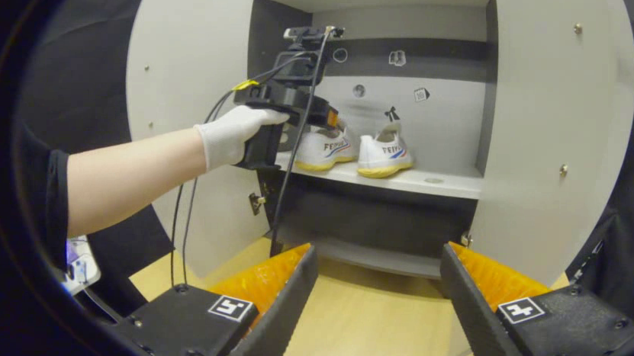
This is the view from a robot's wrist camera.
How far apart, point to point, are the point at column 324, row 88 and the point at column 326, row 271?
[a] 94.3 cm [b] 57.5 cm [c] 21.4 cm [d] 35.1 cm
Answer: b
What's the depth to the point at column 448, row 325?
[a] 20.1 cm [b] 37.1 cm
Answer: b
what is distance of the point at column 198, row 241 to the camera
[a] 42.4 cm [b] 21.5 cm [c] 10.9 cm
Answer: a
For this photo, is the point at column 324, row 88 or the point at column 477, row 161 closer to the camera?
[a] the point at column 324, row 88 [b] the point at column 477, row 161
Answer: b
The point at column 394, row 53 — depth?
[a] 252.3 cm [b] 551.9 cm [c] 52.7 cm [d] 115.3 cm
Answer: c
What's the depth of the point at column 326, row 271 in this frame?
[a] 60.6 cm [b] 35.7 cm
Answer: a
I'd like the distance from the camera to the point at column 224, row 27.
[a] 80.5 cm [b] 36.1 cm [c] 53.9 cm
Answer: b
